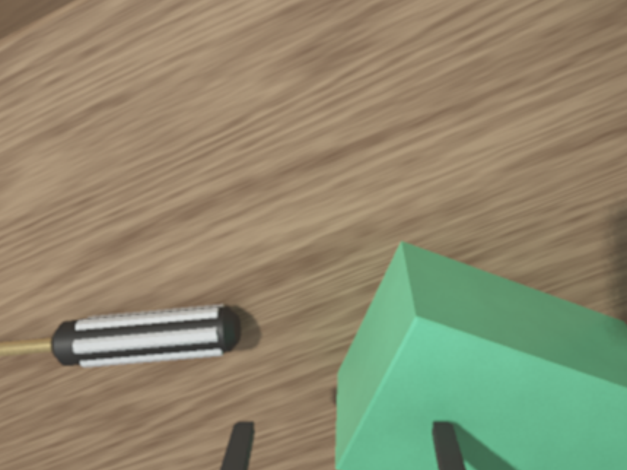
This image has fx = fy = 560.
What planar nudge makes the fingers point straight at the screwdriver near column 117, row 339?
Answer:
Left: 7.4 cm; up: 0.7 cm.
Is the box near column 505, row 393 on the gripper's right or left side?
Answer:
Right.
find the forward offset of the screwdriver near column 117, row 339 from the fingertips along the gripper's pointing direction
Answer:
3.3 cm.
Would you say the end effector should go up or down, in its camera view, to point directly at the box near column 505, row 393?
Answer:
Up.
